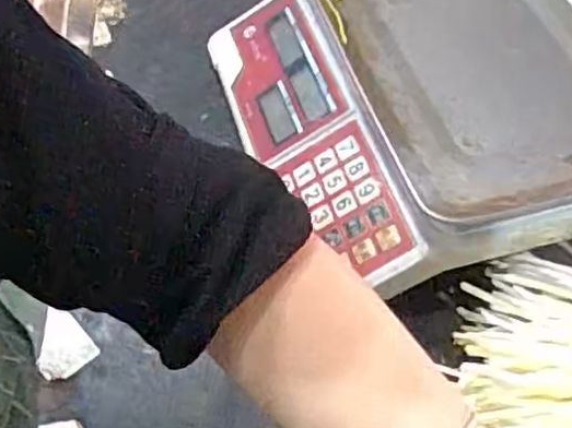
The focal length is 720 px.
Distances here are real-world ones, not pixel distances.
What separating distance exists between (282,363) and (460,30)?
0.38 metres

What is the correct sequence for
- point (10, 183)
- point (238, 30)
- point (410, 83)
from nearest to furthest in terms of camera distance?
point (10, 183), point (410, 83), point (238, 30)

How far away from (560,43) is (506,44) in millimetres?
42

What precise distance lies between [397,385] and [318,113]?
12.03 inches

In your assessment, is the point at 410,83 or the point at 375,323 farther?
the point at 410,83

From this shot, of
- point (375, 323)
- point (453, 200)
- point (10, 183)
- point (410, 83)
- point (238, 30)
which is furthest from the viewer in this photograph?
point (238, 30)

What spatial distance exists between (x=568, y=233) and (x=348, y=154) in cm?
17.2

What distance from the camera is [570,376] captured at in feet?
1.57

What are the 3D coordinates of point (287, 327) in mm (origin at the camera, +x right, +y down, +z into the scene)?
(1, 50, 323)

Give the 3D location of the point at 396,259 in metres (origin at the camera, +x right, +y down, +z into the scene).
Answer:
(0.075, 0.030, 0.486)

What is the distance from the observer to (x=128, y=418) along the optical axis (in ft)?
1.63

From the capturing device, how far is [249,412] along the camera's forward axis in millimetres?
498

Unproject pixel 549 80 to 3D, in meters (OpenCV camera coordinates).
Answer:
(0.207, -0.105, 0.562)

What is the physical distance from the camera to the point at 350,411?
1.058 ft

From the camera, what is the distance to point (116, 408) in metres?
0.50

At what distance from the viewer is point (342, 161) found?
1.818ft

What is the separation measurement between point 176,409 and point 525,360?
0.784 feet

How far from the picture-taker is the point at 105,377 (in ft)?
1.68

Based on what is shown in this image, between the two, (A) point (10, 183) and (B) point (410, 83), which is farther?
(B) point (410, 83)

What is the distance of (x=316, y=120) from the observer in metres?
0.59

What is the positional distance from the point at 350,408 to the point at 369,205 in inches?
8.75

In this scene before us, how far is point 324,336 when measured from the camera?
32.1cm
